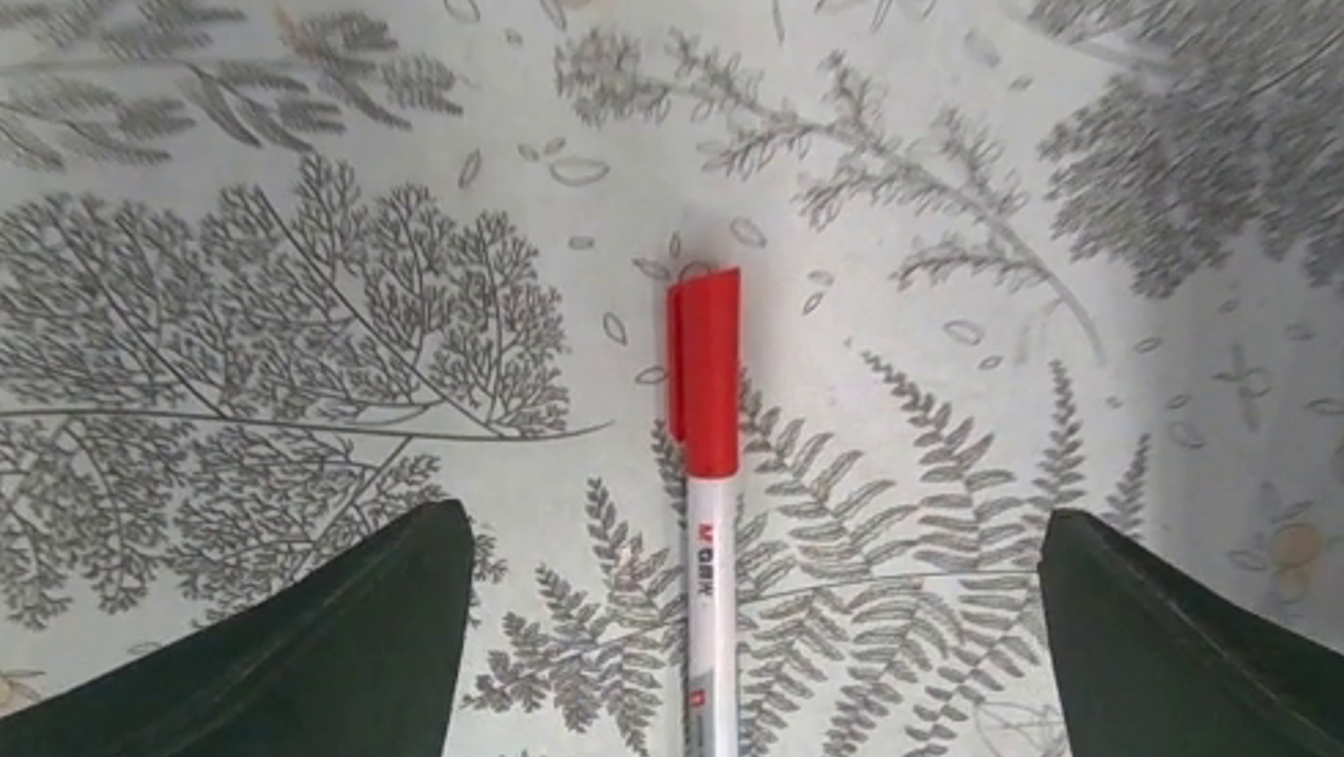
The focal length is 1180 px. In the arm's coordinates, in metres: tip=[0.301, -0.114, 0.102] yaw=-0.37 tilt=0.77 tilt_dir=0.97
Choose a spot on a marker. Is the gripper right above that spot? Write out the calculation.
Marker: pixel (703, 303)
Going straight down, the gripper lands at: (669, 421)
Gap right in the image: about 0.007 m
Gap up in the image: about 0.024 m
Image right, in the arm's axes = (cos(yaw), sin(yaw)) = (cos(-0.37), sin(-0.37)) = (0.932, -0.362)
Image up, in the arm's axes = (-sin(yaw), cos(yaw)) = (0.362, 0.932)
Move = gap right * image right + gap up * image up = 0.007 * (0.932, -0.362) + 0.024 * (0.362, 0.932) = (0.015, 0.020) m
New position = tip + move = (0.301, -0.114) + (0.015, 0.020) = (0.316, -0.094) m
Distance to move = sqrt(0.015^2 + 0.020^2) = 0.025 m
Lined up (within 0.02 m)? 0.025 >= 0.02, so no
